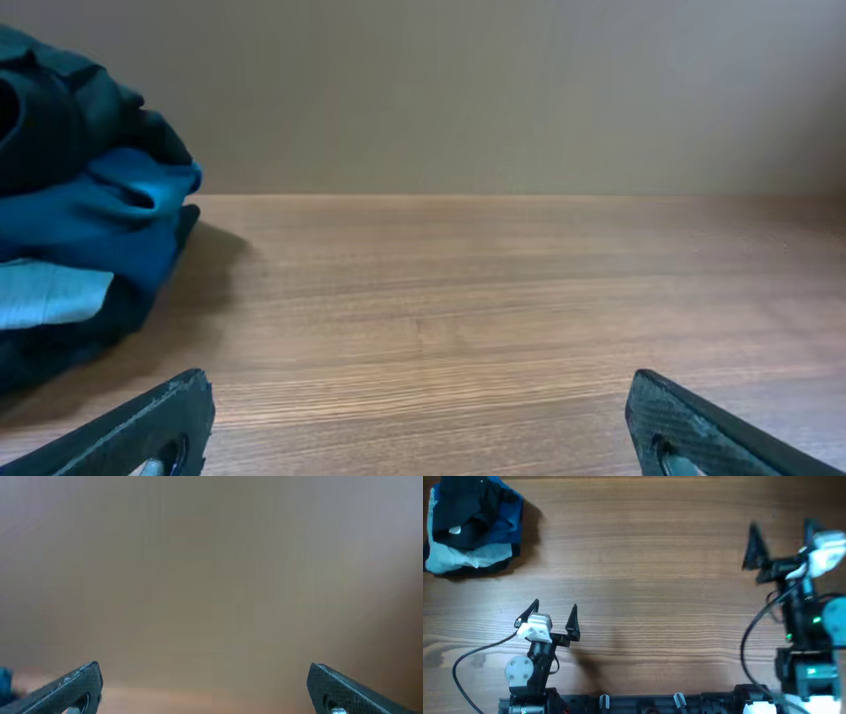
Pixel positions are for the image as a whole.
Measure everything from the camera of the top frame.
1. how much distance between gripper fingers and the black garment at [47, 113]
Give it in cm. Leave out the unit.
30.6
